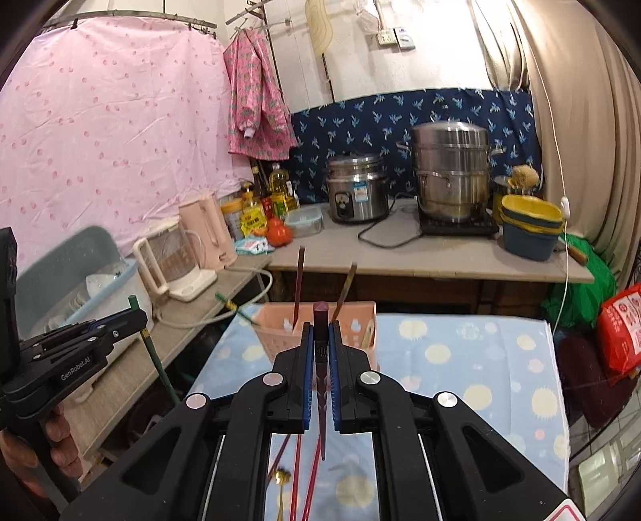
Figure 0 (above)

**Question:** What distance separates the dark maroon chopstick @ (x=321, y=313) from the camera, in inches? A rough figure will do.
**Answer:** 5

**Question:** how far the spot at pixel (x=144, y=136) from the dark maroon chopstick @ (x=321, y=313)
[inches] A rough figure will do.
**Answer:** 38

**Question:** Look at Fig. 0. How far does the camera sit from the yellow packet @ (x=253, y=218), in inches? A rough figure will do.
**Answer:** 38

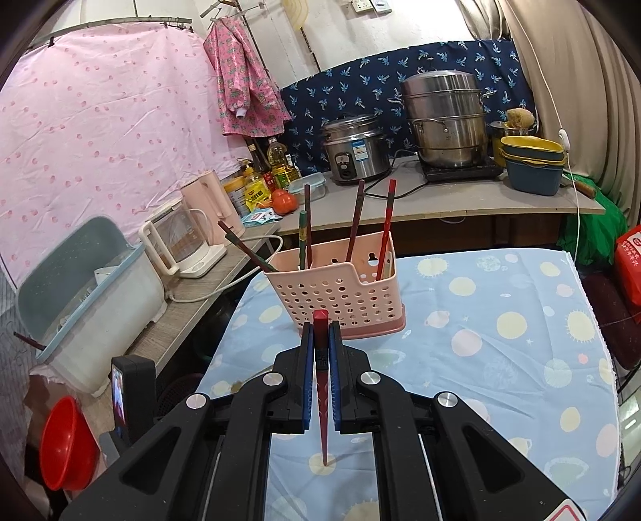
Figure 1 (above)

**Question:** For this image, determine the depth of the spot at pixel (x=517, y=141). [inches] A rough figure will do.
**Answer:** 21

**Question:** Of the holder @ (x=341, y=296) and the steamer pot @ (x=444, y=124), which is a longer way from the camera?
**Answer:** steamer pot

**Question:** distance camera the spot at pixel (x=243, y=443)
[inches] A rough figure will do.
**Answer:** 2

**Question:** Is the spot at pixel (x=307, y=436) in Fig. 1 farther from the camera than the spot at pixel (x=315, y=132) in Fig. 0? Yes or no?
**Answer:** no

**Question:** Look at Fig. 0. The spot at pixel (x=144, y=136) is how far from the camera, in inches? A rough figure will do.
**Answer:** 25

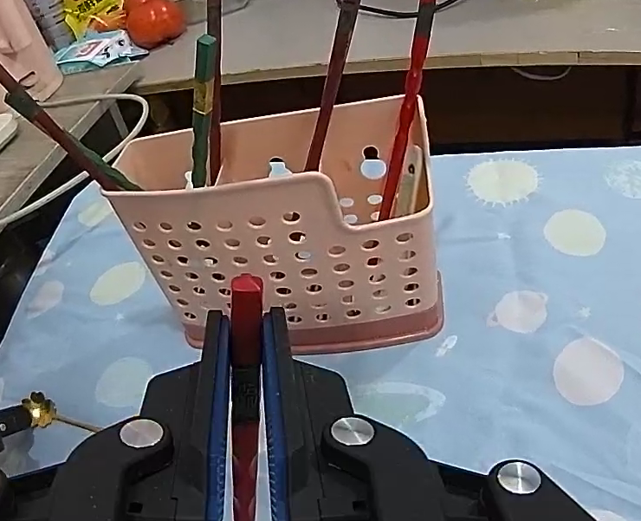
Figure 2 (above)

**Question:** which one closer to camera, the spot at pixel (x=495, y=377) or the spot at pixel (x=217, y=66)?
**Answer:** spot at pixel (x=217, y=66)

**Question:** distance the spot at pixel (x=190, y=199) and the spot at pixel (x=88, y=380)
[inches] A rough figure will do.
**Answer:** 8

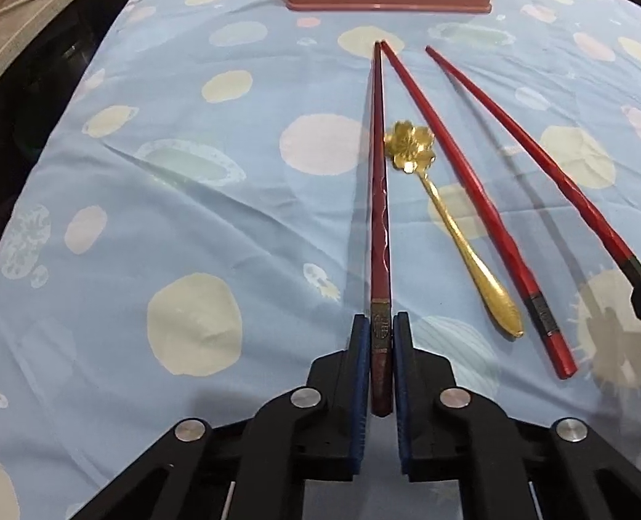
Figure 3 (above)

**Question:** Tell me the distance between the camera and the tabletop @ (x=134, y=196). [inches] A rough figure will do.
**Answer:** 7

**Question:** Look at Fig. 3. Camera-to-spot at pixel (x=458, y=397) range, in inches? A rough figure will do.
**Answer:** 3

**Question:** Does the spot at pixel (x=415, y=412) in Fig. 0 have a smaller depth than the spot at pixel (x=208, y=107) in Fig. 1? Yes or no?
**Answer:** yes

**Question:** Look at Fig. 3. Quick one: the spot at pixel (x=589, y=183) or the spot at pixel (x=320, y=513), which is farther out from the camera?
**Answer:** spot at pixel (x=589, y=183)

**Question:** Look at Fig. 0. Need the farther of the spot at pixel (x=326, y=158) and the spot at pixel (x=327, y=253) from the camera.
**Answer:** spot at pixel (x=326, y=158)

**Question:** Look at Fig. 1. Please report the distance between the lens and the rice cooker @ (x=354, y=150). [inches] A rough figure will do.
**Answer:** 33

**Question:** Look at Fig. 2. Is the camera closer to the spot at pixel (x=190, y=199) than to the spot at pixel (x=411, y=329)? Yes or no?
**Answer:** yes

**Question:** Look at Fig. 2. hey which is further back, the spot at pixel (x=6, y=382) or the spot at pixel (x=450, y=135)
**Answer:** spot at pixel (x=450, y=135)

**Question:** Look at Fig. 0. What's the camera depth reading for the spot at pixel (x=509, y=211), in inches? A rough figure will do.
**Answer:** 21

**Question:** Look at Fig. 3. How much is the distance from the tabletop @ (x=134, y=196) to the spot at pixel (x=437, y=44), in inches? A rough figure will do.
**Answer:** 9

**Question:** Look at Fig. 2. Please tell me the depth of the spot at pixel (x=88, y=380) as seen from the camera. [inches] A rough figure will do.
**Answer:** 15

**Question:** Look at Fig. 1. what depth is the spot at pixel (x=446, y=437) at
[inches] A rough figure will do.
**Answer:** 2

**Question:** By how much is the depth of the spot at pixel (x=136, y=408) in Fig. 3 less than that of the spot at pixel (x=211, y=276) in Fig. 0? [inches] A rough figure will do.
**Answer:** 21

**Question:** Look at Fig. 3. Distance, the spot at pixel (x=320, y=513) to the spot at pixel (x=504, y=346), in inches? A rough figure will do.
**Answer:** 4

